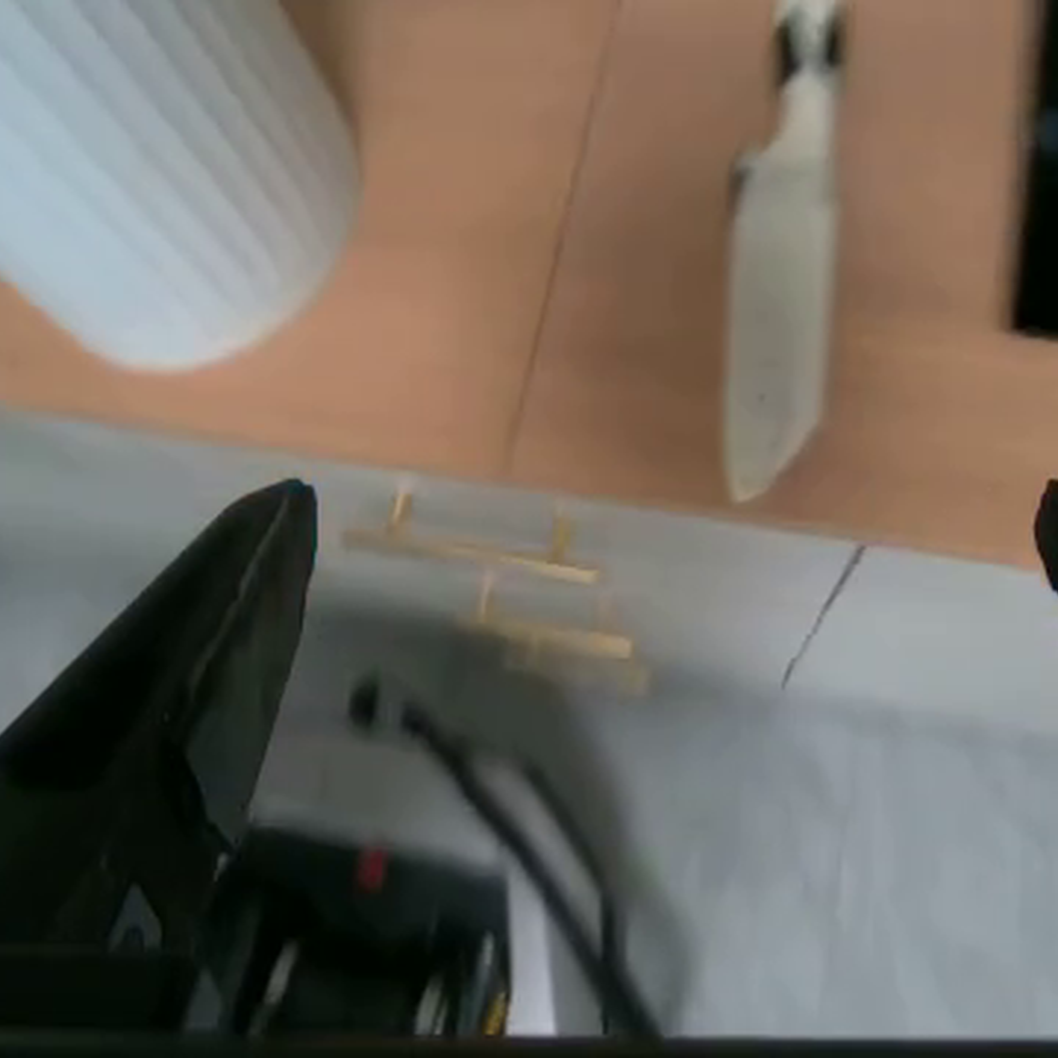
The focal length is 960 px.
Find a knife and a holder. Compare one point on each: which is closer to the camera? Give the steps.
Knife: pixel (783, 277), depth ≈ 41.9 cm
Holder: pixel (89, 148), depth ≈ 31.5 cm
Depths: 31.5 < 41.9
Closer to the camera: holder
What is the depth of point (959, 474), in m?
0.403
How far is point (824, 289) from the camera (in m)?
0.414
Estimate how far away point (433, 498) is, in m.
0.460
